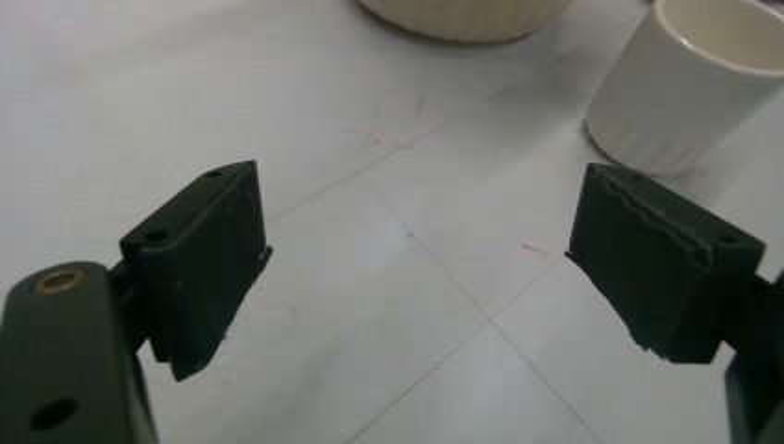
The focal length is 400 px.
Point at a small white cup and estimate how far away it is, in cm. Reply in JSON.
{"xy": [690, 78], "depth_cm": 16.4}
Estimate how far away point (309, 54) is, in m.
0.242
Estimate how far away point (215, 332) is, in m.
0.081
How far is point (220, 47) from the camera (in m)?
0.238
